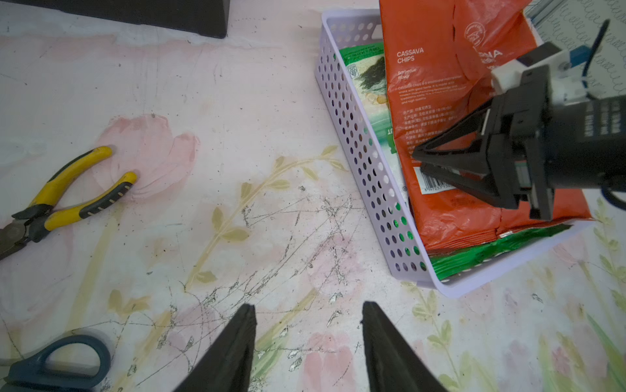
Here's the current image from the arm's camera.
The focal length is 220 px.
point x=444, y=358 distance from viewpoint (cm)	25.7
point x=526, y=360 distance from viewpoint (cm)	27.7
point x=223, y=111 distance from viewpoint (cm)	30.2
